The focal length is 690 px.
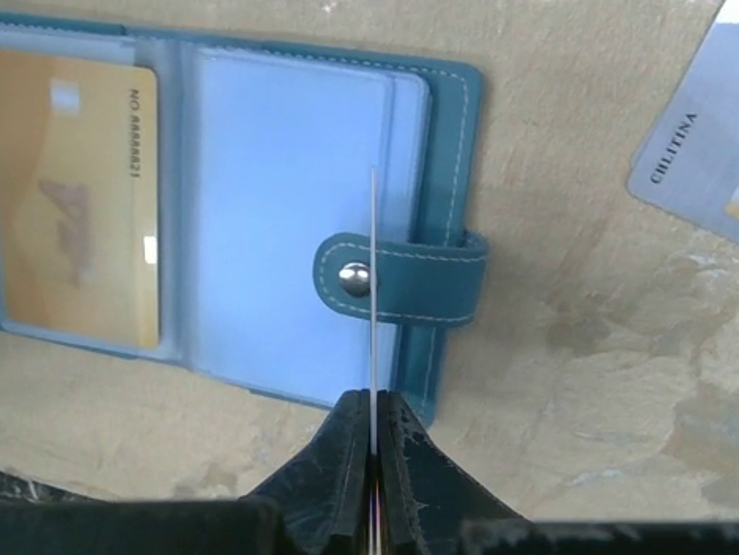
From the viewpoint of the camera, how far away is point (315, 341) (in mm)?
197

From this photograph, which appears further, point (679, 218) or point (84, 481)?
point (84, 481)

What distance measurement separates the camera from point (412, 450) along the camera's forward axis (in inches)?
4.05

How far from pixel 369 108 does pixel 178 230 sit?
68 mm

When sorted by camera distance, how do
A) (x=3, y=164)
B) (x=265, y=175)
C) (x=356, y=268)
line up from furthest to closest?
(x=3, y=164) > (x=265, y=175) > (x=356, y=268)

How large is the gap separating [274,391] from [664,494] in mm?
116

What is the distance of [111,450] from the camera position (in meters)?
0.250

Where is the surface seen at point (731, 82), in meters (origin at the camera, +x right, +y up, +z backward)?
(0.082, 0.044, -0.153)

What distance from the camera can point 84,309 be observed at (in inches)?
8.55

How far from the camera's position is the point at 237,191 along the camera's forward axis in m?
0.189

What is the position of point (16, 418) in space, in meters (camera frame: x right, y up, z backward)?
(-0.134, -0.053, -0.259)

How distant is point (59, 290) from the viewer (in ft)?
0.712

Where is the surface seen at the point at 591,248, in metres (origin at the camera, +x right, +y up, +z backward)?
(0.057, 0.007, -0.175)

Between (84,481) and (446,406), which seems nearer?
(446,406)

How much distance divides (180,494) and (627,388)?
0.159 metres

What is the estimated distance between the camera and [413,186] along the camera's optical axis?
17.3 cm

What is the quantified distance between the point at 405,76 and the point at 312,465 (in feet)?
0.344

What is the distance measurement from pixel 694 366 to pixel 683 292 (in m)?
0.021

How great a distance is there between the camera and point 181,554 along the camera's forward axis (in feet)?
0.104

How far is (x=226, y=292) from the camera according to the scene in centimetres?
20.0

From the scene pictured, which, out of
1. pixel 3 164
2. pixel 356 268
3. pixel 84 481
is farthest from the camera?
pixel 84 481

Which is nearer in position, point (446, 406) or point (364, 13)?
point (364, 13)

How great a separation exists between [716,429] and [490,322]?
66 millimetres
